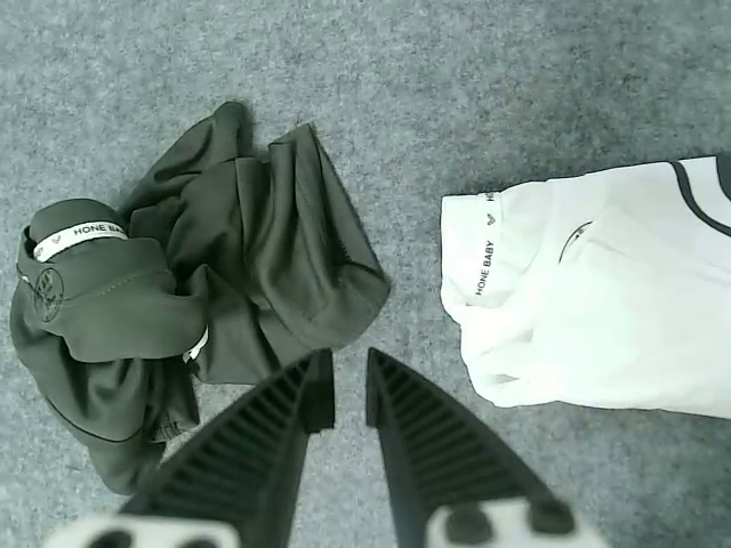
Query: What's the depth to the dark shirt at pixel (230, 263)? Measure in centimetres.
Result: 23.2
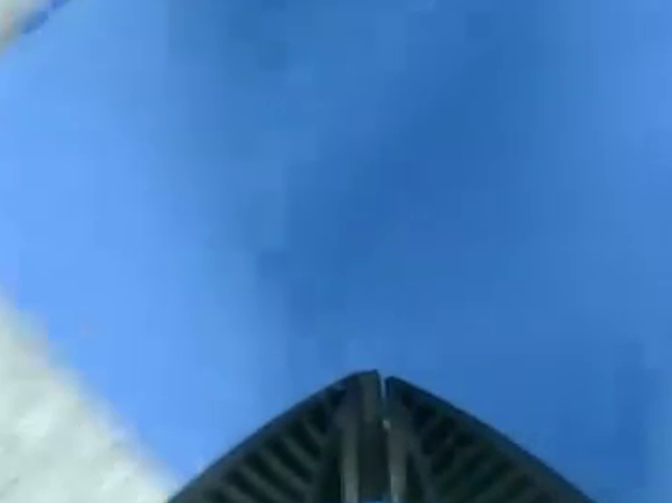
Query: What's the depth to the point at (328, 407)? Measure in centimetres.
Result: 12.5
